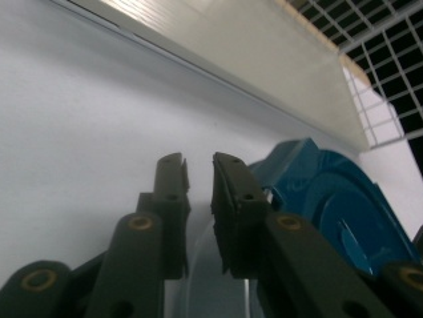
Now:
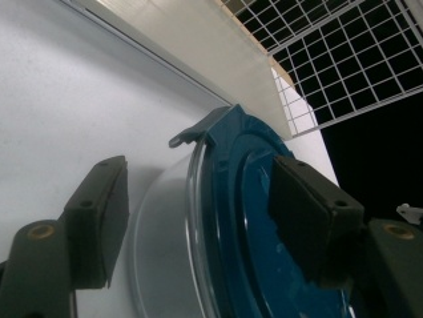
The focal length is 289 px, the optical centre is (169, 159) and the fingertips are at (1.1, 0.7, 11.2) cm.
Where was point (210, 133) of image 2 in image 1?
[278, 188]
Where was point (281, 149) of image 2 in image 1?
[368, 189]
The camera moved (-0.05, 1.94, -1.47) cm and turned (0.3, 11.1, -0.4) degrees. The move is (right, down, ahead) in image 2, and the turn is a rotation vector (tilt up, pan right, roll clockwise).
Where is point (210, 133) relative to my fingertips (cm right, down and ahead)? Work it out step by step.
Same point in image 1: (278, 188)
Lens distortion: small
Without the rotation = (278, 188) rotated by (-0.3, -11.1, 0.4) degrees = (218, 189)
Parallax in y = 189 − 133 = 56 px
Pixels from centre = 189 − 159 = 30 px
Depth = (focal length × move down − pixels from centre × move ahead) ÷ parallax = (289 × 1.94 − 30 × (-1.47)) ÷ 56 = (560.66 − (-44.1)) ÷ 56 = 604.76 ÷ 56 = 10.8 cm
Right of the camera = (x − centre x) × depth ÷ focal length = (210 − 169) × 10.8 ÷ 289 = 1.5 cm
Down from the camera = (y − centre y) × depth ÷ focal length = (133 − 159) × 10.8 ÷ 289 = -1.0 cm
From the fingertips = (right, down, depth) − fingertips = (1.5, -1.0, 10.8) − (1.1, 0.7, 11.2) = (0.4, -1.7, -0.4) cm
Between the fingers? maybe
